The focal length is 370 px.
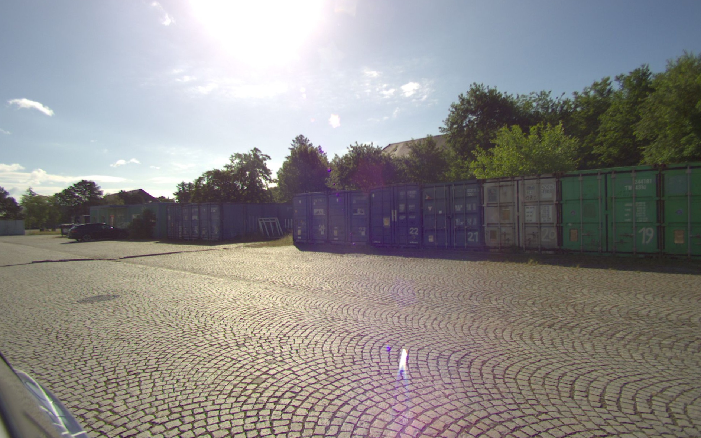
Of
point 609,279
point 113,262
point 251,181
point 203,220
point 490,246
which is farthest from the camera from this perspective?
point 251,181

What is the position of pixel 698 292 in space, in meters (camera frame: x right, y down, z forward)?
(5.78, 1.18, 6.29)

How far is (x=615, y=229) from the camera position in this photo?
11.0 m

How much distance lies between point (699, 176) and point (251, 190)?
57286 mm

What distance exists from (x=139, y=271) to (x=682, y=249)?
1542 cm

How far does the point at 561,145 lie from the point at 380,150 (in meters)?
26.3

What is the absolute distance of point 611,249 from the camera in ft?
36.2

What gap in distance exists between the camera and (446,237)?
561 inches

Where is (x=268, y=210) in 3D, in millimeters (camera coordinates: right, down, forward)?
(-6099, -594, 27253)

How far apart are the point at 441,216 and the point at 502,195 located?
240 cm

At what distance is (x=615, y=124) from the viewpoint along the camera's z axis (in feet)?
116

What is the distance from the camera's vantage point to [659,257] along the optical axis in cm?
1008

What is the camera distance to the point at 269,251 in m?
16.6

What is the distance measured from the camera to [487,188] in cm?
1324

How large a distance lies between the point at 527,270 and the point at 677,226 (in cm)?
481

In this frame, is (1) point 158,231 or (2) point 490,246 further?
(1) point 158,231

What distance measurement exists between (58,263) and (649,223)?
1990 centimetres

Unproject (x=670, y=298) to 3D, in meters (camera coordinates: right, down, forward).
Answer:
(5.07, 1.23, 6.00)

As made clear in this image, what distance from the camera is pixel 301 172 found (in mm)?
54931

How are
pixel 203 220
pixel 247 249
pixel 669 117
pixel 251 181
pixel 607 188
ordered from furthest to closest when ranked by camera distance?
pixel 251 181
pixel 669 117
pixel 203 220
pixel 247 249
pixel 607 188

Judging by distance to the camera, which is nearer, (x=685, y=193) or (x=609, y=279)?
(x=609, y=279)

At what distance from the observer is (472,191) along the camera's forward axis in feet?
44.7

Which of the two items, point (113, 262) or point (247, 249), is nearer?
point (113, 262)
